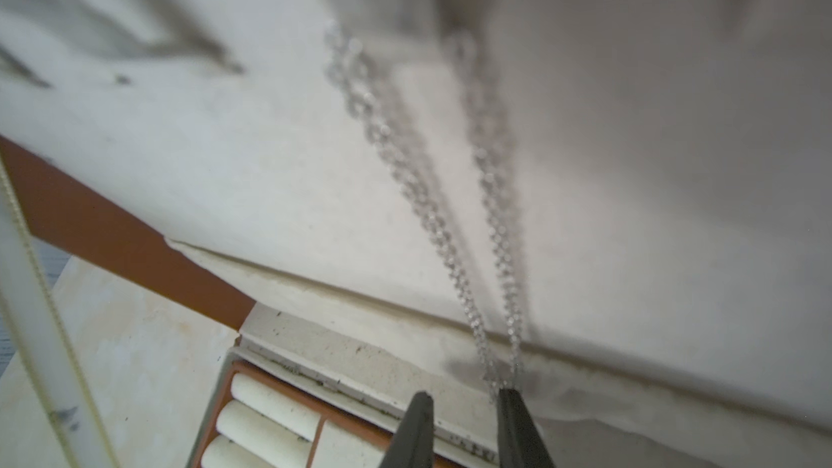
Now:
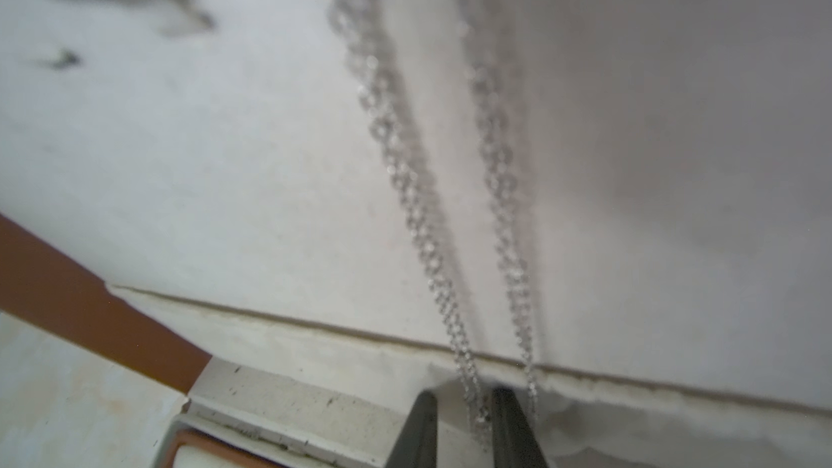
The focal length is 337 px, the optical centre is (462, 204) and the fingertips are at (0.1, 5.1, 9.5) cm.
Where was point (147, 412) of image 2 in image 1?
[209, 333]
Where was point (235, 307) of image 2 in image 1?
[275, 269]
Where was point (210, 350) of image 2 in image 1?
[255, 297]
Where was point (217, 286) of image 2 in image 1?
[259, 251]
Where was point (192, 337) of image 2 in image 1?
[240, 287]
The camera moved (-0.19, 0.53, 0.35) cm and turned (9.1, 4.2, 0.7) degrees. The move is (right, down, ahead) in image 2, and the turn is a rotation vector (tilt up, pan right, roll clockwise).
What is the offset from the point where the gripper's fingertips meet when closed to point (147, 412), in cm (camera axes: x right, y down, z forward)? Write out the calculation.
Match in image 1: (209, 333)
Lens distortion: small
Corrected for the turn = (209, 333) rotated by (-9.1, -4.2, -0.7) degrees = (146, 414)
Shift in y = 414 - 412 = 2 px, too small to triangulate
Estimated depth: about 22.6 cm
Right of the camera: about -21.2 cm
Down from the camera: about 13.0 cm
Offset = (right, down, depth) - fingertips = (-21.2, 13.0, 22.6) - (0.1, 5.1, 9.5) = (-21.3, 7.9, 13.1) cm
Is that point where the fingertips would close? no
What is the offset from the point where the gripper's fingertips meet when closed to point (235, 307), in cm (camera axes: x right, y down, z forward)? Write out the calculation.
Match in image 1: (275, 269)
Lens distortion: small, but non-square pixels can throw off triangulation
Estimated depth: about 10.2 cm
Right of the camera: about -6.9 cm
Down from the camera: about 2.9 cm
Offset = (right, down, depth) - fingertips = (-6.9, 2.9, 10.2) - (0.1, 5.1, 9.5) = (-7.0, -2.2, 0.7) cm
Is that point where the fingertips would close? no
